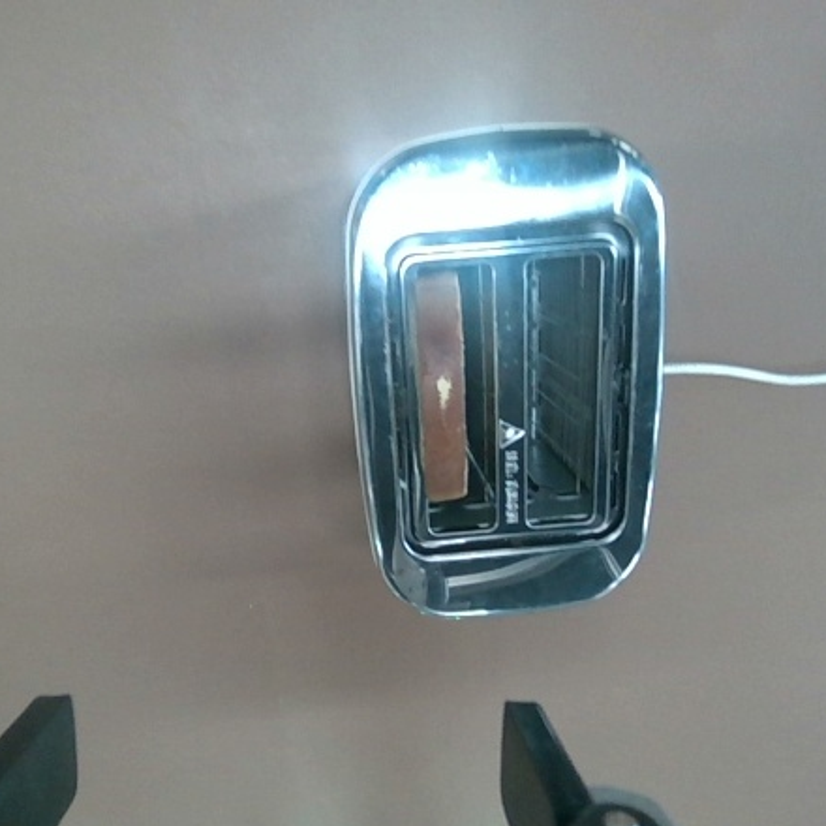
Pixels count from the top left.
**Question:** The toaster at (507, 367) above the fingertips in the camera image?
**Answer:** Yes.

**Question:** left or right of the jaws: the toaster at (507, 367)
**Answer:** Right.

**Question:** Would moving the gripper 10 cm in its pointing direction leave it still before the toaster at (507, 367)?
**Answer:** Yes.

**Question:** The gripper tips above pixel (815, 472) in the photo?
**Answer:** No.

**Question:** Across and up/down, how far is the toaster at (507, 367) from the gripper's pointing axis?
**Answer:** 9.4 cm to the right, 7.9 cm up.

